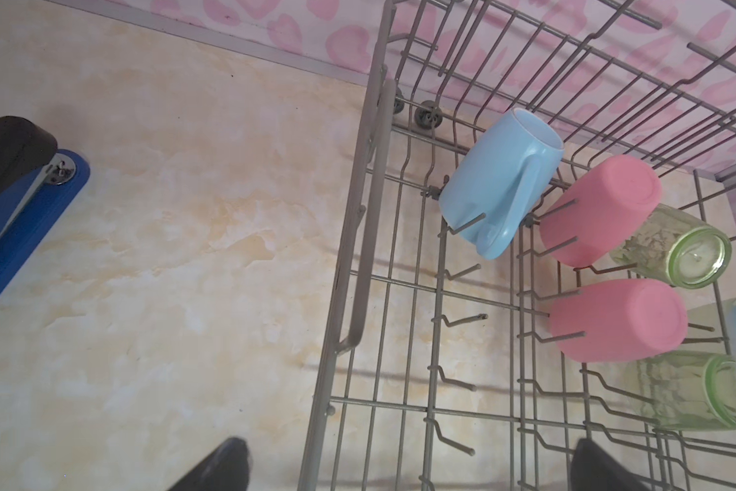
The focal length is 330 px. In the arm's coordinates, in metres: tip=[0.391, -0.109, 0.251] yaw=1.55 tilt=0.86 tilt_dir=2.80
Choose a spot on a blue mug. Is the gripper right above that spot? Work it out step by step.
Blue mug: at (497, 189)
Spot straight below the gripper: (313, 414)
Offset right in the image: about 0.126 m
Offset up in the image: about 0.172 m
Image right, in the arm's axes = (cos(yaw), sin(yaw)) = (cos(1.55), sin(1.55)) = (0.021, 1.000)
Image up, in the arm's axes = (-sin(yaw), cos(yaw)) = (-1.000, 0.021)
Move = offset right * image right + offset up * image up = 0.126 * (0.021, 1.000) + 0.172 * (-1.000, 0.021) = (-0.169, 0.130) m
Goal = tip + move = (0.391, -0.109) + (-0.169, 0.130) = (0.222, 0.021) m
Distance to move = sqrt((-0.169)^2 + 0.130^2) = 0.213 m
Lined up (within 0.02 m)? 0.213 >= 0.02, so no
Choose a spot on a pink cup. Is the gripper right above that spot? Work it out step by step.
Pink cup: at (605, 209)
Spot straight below the gripper: (313, 414)
Offset right in the image: about 0.234 m
Offset up in the image: about 0.166 m
Image right, in the arm's axes = (cos(yaw), sin(yaw)) = (cos(1.55), sin(1.55)) = (0.021, 1.000)
Image up, in the arm's axes = (-sin(yaw), cos(yaw)) = (-1.000, 0.021)
Move = offset right * image right + offset up * image up = 0.234 * (0.021, 1.000) + 0.166 * (-1.000, 0.021) = (-0.161, 0.237) m
Goal = tip + move = (0.391, -0.109) + (-0.161, 0.237) = (0.230, 0.128) m
Distance to move = sqrt((-0.161)^2 + 0.237^2) = 0.287 m
Lined up (within 0.02 m)? 0.287 >= 0.02, so no
